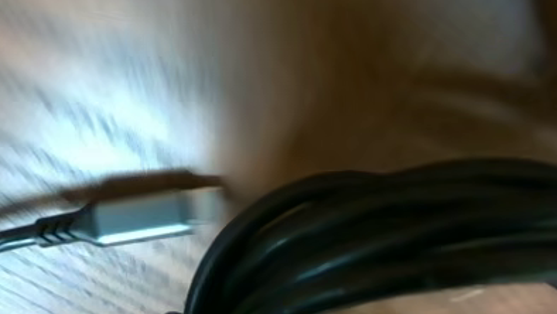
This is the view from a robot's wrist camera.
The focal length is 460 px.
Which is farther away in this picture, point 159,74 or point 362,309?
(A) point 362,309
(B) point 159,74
(A)
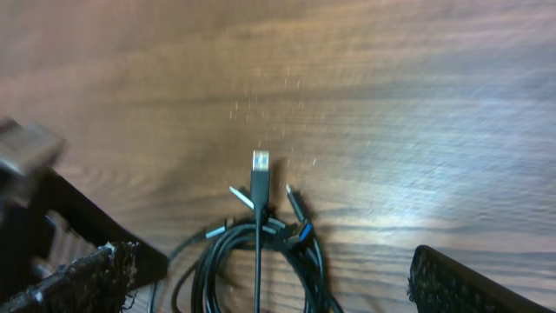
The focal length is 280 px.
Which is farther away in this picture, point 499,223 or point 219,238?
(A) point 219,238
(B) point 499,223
(A)
